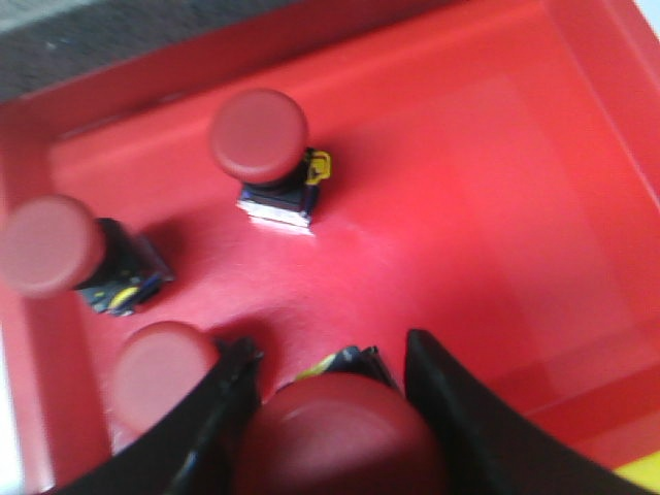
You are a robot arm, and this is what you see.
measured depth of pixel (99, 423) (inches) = 9.2
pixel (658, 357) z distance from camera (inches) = 8.9
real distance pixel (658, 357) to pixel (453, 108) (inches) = 5.9
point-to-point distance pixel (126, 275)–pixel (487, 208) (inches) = 6.7
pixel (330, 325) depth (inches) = 9.5
